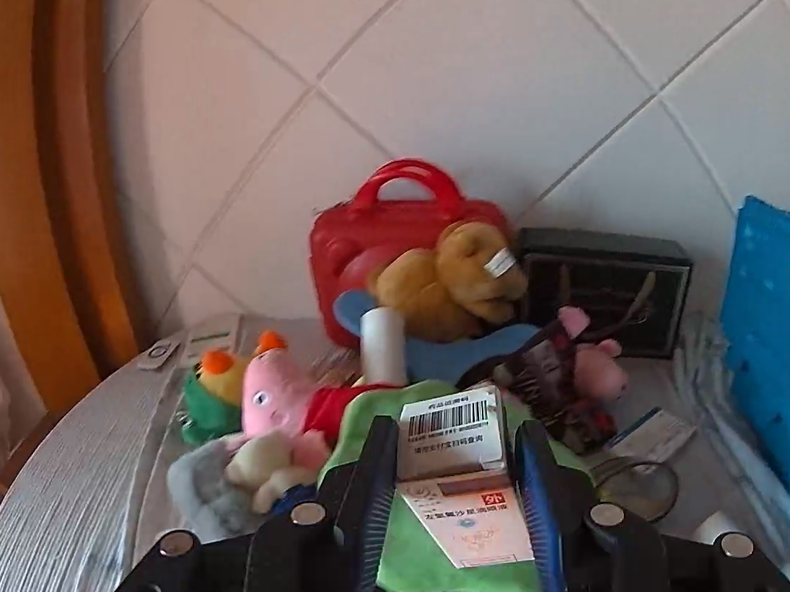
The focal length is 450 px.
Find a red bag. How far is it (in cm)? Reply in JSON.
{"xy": [360, 234], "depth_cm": 58.1}
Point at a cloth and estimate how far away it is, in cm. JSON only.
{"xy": [416, 567], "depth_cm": 24.2}
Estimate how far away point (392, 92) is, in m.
0.64
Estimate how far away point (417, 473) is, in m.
0.11
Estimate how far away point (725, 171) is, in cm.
69.5
